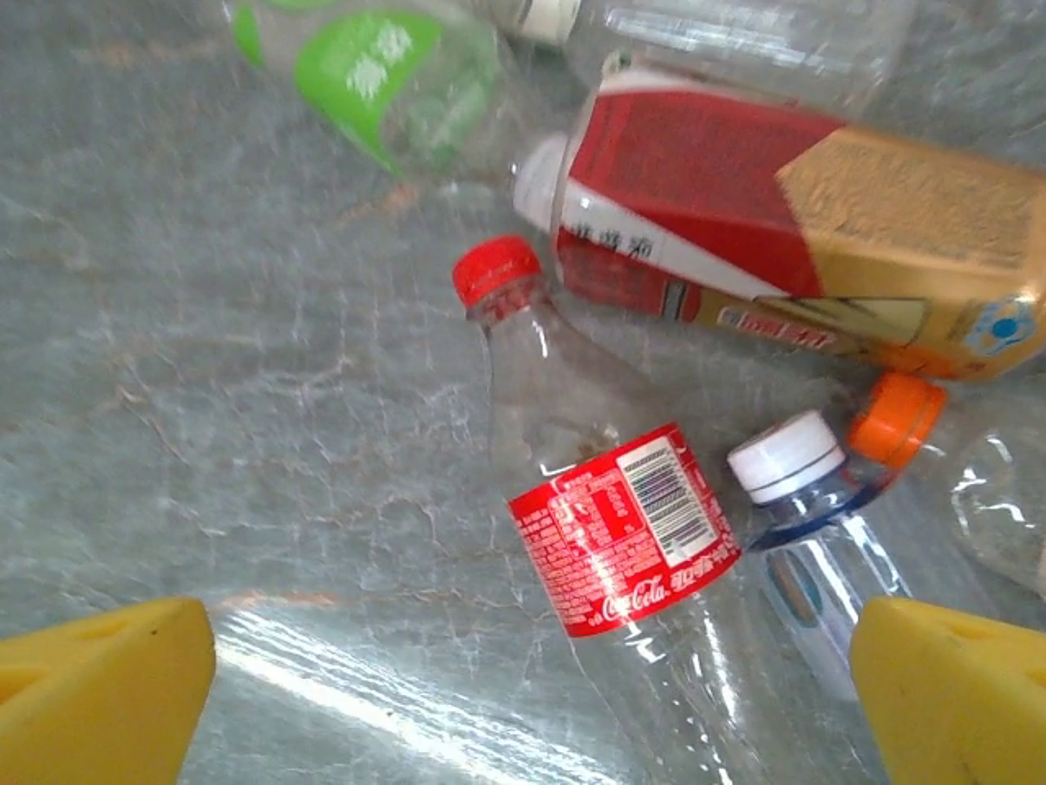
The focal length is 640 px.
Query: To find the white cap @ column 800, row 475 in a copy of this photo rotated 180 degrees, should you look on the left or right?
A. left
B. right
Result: A
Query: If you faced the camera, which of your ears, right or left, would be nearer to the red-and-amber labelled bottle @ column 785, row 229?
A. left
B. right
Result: A
